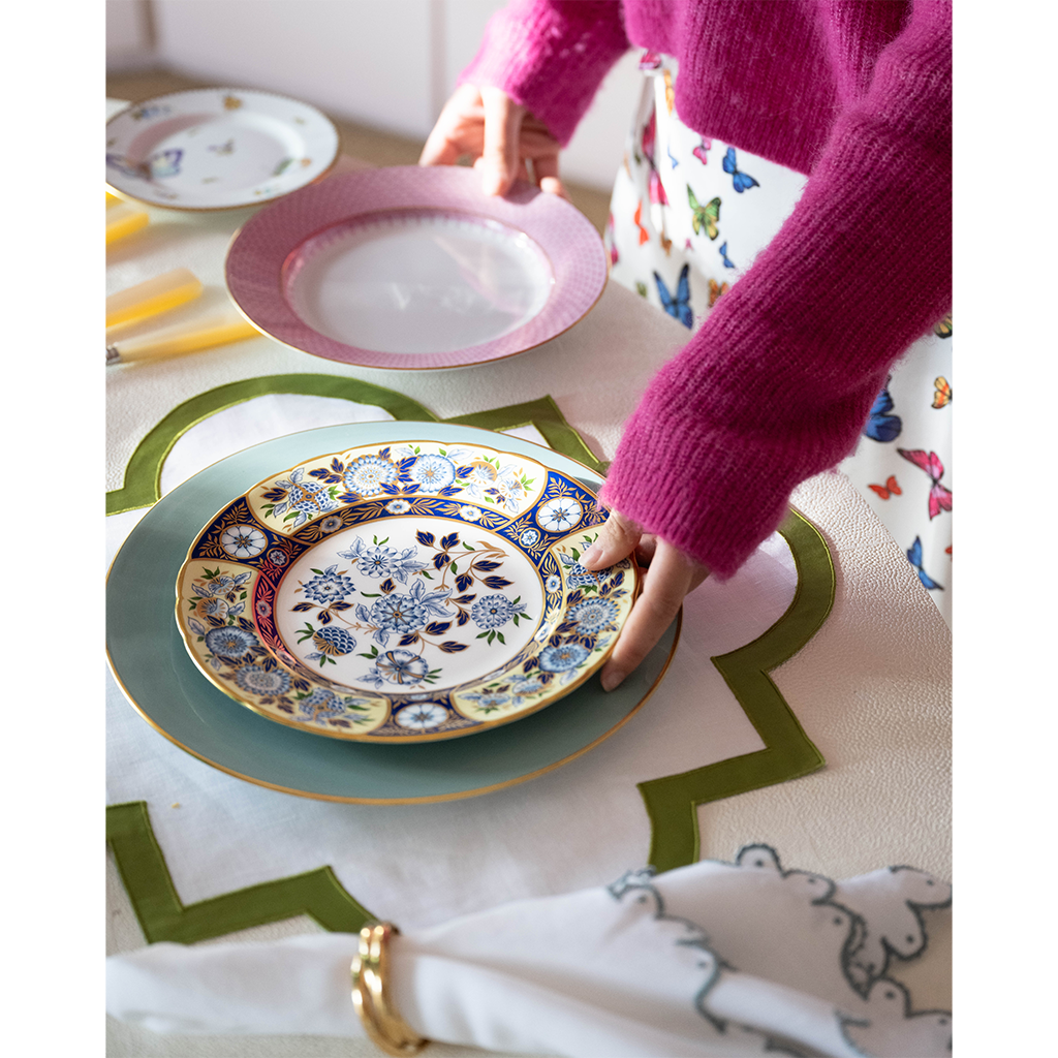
1. Quick check: how far is the green scalloped placemat at pixel (657, 792) from the white skirt with butterfly print at pixel (715, 244)? Give it in inches. Digits only.
21.0
2. the teal charger plate at pixel (305, 751) broader than 5 inches
Yes
3. The pink rimmed plate at pixel (415, 268) — real length? Give it in inches. Digits only.
10.1
4. Kindly provide the distance between the teal charger plate at pixel (305, 751) and the pink rimmed plate at pixel (415, 268). Give it in inches. Digits only.
17.1
